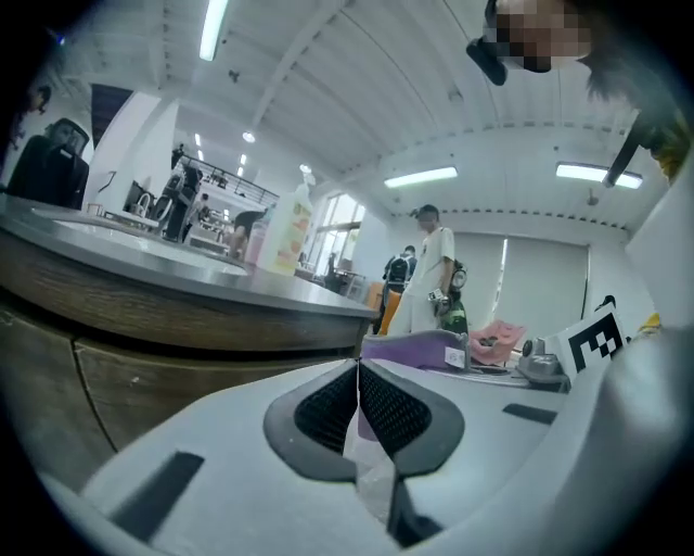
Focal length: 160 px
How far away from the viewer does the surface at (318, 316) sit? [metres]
From the lens, the surface at (318, 316) is about 0.200 m away.
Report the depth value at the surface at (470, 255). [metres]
The surface at (470, 255) sits 3.005 m from the camera.
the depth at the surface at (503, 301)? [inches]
From the lens, the surface at (503, 301) is about 96.1 in away.
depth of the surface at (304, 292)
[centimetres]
Seen from the camera, the surface at (304, 292) lies at a depth of 23.1 cm.
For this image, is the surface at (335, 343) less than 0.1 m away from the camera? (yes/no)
no
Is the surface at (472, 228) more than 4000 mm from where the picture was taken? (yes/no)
no
